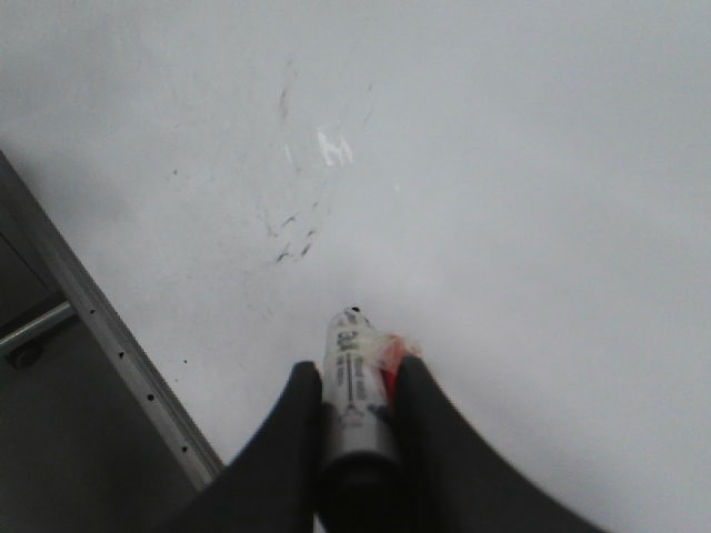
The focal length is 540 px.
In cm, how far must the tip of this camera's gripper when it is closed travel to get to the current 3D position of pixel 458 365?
7.7

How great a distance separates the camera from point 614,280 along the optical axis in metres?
0.16

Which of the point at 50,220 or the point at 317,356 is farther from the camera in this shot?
the point at 50,220

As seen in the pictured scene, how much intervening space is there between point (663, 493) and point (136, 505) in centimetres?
110.9

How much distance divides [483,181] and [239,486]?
138 millimetres

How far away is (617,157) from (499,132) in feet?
0.12

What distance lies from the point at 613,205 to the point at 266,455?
13.0 cm

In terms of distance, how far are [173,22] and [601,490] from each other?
0.27 meters

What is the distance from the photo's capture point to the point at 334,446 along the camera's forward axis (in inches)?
3.66

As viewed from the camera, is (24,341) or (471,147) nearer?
(471,147)

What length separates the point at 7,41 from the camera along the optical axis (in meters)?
0.37

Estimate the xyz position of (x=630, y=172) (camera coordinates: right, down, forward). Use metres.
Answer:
(0.079, -0.024, 0.160)

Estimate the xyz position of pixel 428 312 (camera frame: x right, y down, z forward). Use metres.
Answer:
(0.024, 0.020, 0.193)

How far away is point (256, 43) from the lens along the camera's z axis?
0.789 ft

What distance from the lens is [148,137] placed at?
278mm

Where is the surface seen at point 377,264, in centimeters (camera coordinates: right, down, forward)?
(0.7, 0.4, 20.5)

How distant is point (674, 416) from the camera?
0.15 metres

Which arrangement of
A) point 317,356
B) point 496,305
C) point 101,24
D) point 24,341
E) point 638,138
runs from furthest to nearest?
point 24,341, point 101,24, point 317,356, point 496,305, point 638,138

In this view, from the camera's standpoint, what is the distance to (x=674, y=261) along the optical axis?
0.15 meters

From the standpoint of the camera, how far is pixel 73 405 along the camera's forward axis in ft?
3.82

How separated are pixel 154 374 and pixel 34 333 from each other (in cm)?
110.7

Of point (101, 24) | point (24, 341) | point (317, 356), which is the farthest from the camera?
point (24, 341)

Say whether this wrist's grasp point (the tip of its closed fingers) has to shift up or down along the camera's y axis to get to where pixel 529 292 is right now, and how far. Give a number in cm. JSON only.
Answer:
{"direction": "up", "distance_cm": 2.0}

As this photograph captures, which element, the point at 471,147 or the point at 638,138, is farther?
the point at 471,147

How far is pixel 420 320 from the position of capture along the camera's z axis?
0.638 feet

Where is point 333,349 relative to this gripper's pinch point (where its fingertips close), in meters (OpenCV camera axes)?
(-0.007, -0.008, 0.020)

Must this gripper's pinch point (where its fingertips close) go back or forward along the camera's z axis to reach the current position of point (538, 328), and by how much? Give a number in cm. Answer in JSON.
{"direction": "forward", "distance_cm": 5.5}
